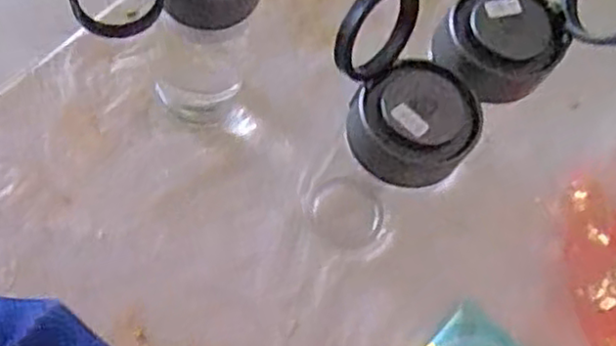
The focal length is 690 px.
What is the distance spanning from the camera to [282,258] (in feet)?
1.751

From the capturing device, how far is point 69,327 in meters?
0.374

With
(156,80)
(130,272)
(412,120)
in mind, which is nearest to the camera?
(412,120)

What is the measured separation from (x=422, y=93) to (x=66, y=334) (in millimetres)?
238

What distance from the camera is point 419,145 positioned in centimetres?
39.3

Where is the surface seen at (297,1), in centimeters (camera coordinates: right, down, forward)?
(-1.1, -15.6, 63.2)

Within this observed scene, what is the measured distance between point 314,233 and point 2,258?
9.40 inches

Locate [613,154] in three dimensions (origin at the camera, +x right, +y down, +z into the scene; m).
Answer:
(0.240, -0.015, 0.612)

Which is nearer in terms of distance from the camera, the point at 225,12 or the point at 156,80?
the point at 225,12

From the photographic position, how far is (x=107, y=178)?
516mm

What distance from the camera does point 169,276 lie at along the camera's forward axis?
20.04 inches

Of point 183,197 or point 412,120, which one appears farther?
point 183,197

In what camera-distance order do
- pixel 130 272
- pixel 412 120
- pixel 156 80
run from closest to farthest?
pixel 412 120 → pixel 130 272 → pixel 156 80

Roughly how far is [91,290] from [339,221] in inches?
7.78

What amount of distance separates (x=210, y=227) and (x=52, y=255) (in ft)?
0.403

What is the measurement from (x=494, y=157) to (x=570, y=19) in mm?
155

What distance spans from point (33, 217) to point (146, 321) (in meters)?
0.116

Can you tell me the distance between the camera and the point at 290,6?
62.1cm

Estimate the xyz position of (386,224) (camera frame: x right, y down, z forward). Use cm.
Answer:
(5.7, 3.9, 54.1)

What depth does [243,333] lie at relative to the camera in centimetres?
51.1

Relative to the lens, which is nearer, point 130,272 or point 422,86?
point 422,86

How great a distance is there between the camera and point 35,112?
20.74 inches

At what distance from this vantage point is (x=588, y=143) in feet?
1.999
